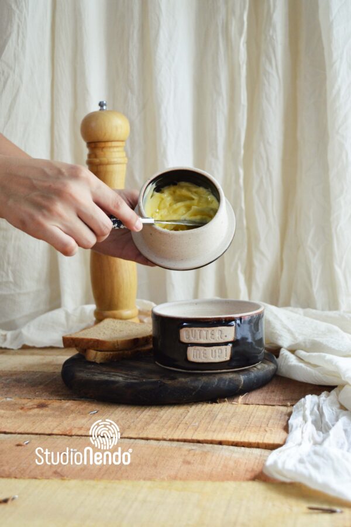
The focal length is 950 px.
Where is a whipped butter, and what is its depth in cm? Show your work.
Position in the image: (181, 204)
Edges: (144, 205), (219, 203)
Apparent span = sqrt((219 - 144)**2 + (205 - 203)**2) = 75 px
True span ~ 7.3 cm
Depth = focal length * true span / apparent span = 950 * 7.3 / 75 = 92.5 cm
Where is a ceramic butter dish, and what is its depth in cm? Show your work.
Position in the image: (208, 335)
Edges: (153, 336), (263, 333)
Apparent span = sqrt((263 - 153)**2 + (336 - 333)**2) = 110 px
True span ~ 10.5 cm
Depth = focal length * true span / apparent span = 950 * 10.5 / 110 = 90.7 cm
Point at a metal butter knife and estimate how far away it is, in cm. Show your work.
Position in the image: (157, 221)
Edges: (110, 219), (206, 222)
Apparent span = sqrt((206 - 110)**2 + (222 - 219)**2) = 96 px
True span ~ 9.2 cm
Depth = focal length * true span / apparent span = 950 * 9.2 / 96 = 91.0 cm
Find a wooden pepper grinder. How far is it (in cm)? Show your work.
Position in the image: (112, 174)
Edges: (103, 100), (116, 318)
Apparent span = sqrt((116 - 103)**2 + (318 - 100)**2) = 218 px
True span ~ 25.4 cm
Depth = focal length * true span / apparent span = 950 * 25.4 / 218 = 110.7 cm
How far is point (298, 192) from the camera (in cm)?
120.2
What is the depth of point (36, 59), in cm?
124.0
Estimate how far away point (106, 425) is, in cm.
83.8
